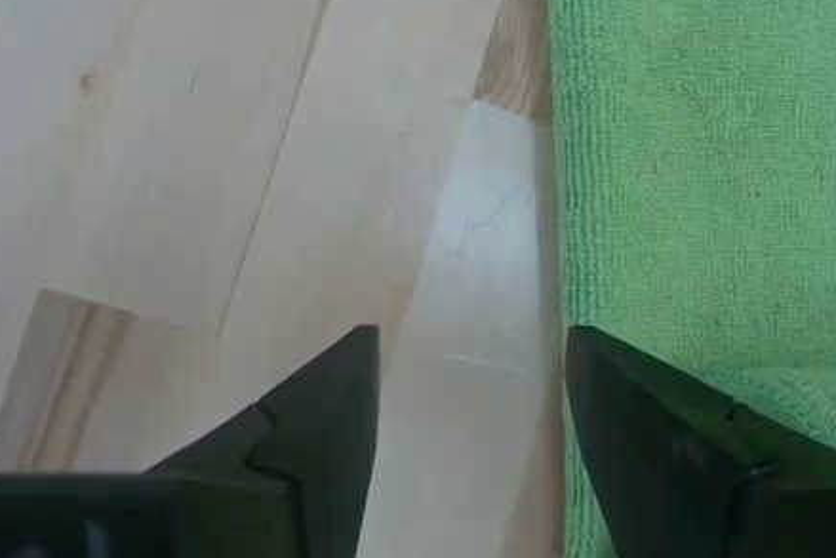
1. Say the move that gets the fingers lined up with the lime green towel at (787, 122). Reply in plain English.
Roughly 10.0 cm right and 2.5 cm up.
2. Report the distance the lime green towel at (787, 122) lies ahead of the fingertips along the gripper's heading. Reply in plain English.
8.8 cm along the approach axis.
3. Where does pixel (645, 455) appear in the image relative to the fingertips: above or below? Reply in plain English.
Pixel (645, 455) appears below the fingertips in the image.
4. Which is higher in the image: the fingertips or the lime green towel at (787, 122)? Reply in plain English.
In the image, the lime green towel at (787, 122) appears higher than the fingertips.
